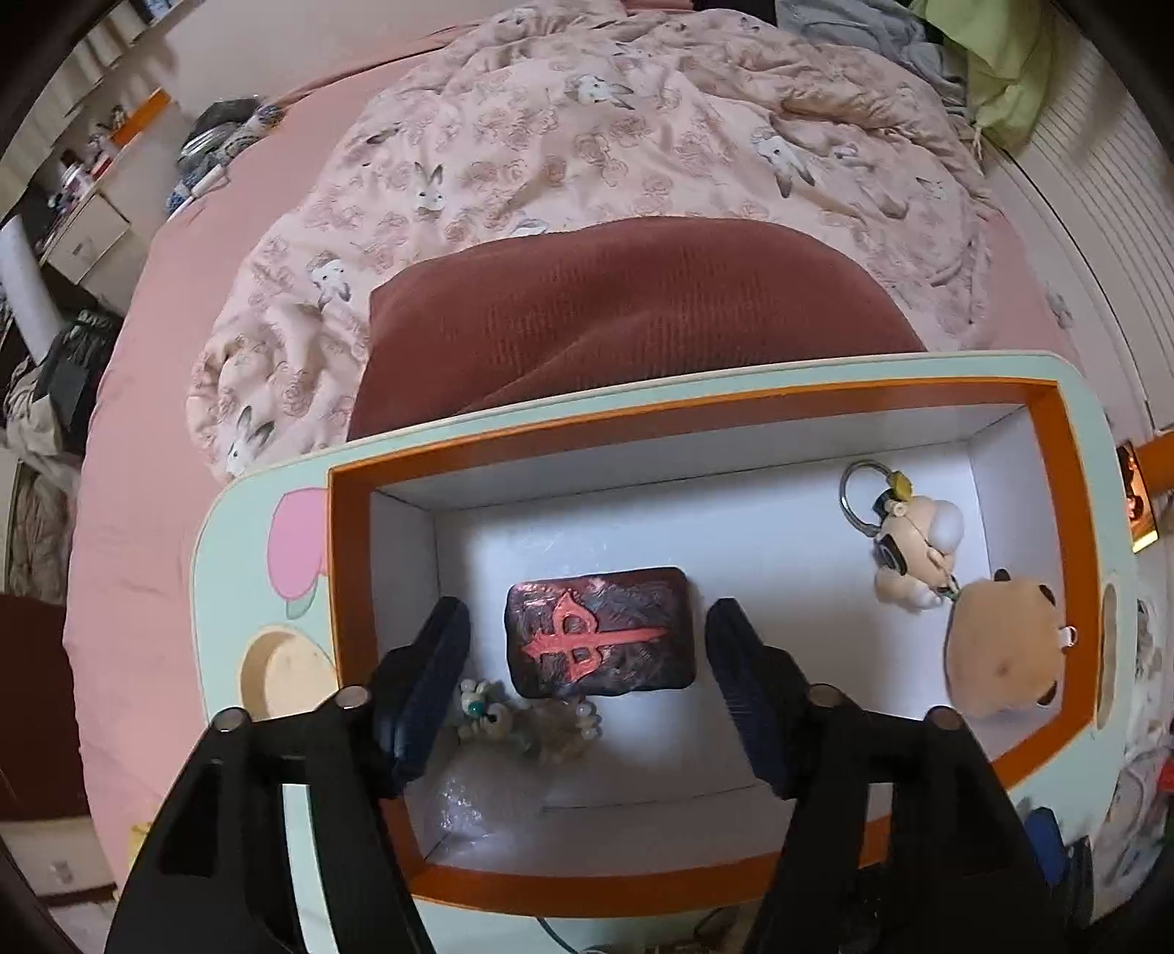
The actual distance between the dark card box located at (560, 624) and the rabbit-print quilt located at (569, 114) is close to 0.43 m.
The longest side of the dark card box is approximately 0.06 m.
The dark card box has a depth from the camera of 0.13 m.
